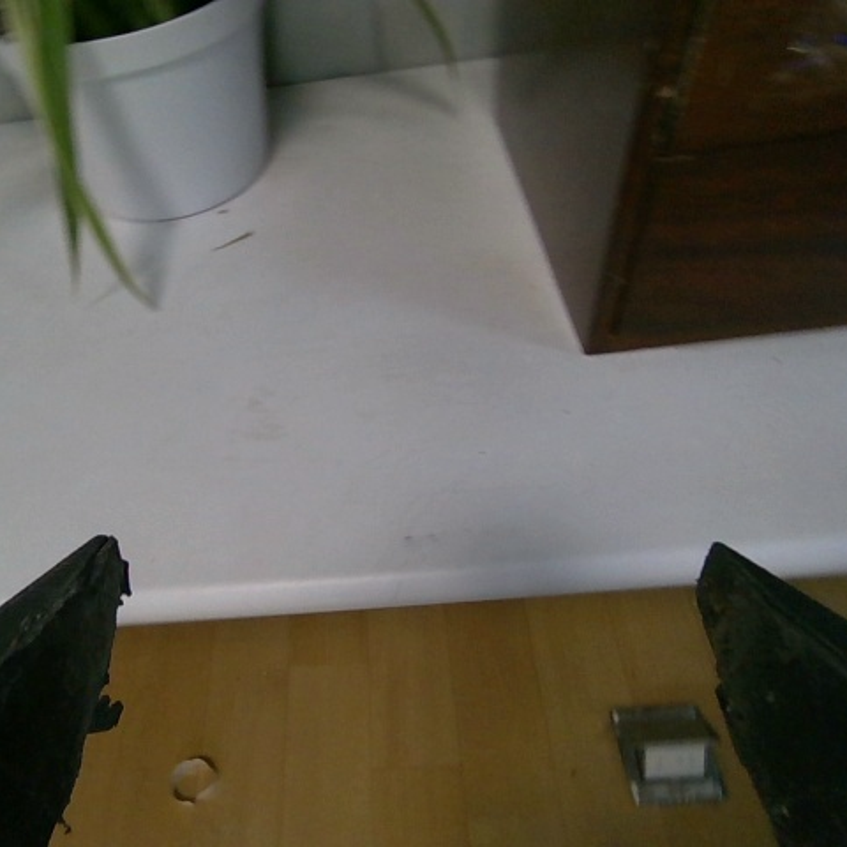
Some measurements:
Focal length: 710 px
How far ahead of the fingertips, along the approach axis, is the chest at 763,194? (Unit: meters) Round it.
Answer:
0.22m.
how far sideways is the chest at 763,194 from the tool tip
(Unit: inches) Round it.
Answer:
Right by 7in.
